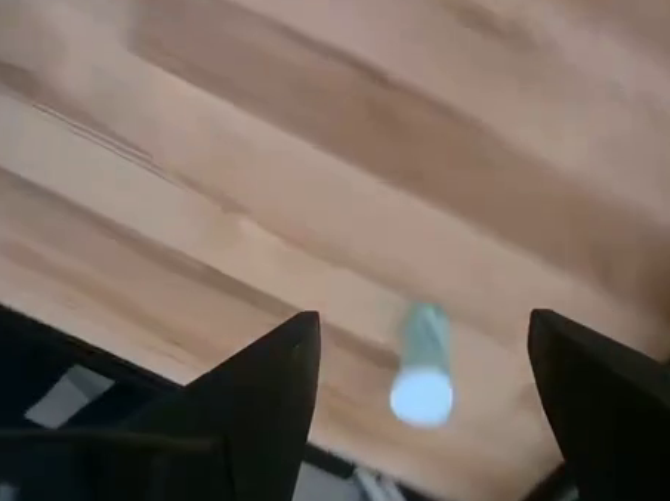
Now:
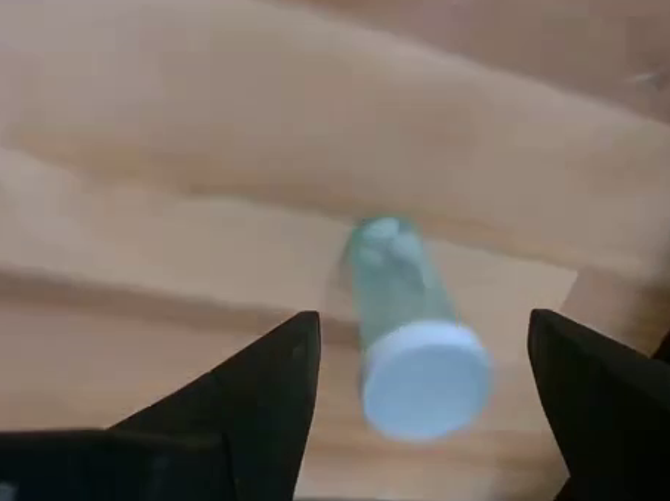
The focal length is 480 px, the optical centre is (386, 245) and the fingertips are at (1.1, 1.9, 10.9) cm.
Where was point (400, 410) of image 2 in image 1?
[412, 412]
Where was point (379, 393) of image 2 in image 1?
[400, 399]
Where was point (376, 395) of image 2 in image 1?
[398, 400]
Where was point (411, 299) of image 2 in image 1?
[432, 352]
